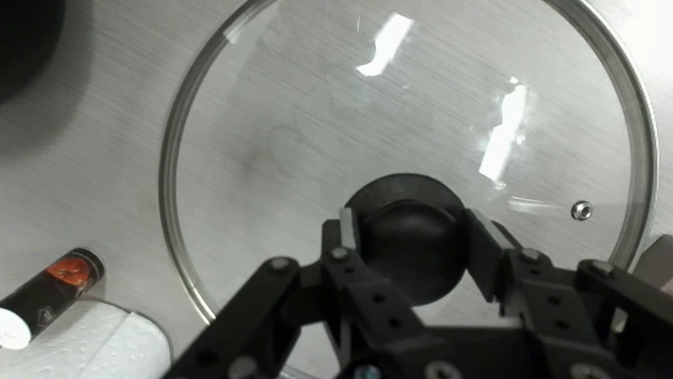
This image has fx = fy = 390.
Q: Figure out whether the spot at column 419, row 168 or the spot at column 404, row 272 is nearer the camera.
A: The spot at column 404, row 272
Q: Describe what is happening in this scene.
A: A black robot gripper is positioned around the round black knob of a clear glass lid with a metal rim. The lid rests on a brushed grey metallic-looking surface. Some other items sit near the edges, including a dark cylindrical container with a white end and something white and paper-like.
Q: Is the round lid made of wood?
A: No, it's clear glass.
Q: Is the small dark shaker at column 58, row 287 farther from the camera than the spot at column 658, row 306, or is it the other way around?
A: The small dark shaker at column 58, row 287
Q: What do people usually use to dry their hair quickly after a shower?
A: A hair dryer
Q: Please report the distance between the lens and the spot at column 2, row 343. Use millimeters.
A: 315 millimetres
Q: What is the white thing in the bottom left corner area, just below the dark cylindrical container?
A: What looks like a paper towel roll
